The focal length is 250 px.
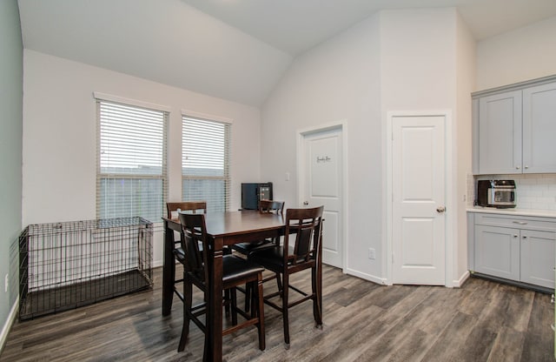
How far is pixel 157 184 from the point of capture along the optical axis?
3910 millimetres

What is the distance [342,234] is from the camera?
358 cm

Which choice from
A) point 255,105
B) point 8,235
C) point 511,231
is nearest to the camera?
point 8,235

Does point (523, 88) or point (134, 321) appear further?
point (523, 88)

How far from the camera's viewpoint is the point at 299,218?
6.54 ft

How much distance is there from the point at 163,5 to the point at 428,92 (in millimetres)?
3378

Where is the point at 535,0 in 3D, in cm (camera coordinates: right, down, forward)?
(295, -207, 288)

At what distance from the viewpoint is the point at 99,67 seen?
3.33 metres

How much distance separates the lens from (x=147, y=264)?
3.58m

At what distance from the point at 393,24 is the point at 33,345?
4.77m

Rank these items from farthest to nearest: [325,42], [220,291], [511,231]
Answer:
[325,42]
[511,231]
[220,291]

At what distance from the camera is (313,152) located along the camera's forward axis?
410 cm

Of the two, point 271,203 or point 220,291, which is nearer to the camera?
point 220,291

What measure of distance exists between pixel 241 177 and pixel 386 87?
2.92 metres

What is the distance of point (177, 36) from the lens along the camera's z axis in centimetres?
341

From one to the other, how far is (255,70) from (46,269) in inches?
158

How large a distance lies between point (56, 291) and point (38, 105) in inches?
85.0

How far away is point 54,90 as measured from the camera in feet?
9.99

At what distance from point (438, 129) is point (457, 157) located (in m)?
0.41

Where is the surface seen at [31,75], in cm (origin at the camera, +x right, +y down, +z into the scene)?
(-284, -122, 290)

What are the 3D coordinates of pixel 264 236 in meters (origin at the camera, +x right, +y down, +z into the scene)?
(-0.11, 0.44, 2.00)

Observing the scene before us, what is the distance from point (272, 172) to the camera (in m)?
4.84

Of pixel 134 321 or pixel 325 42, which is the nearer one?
pixel 134 321
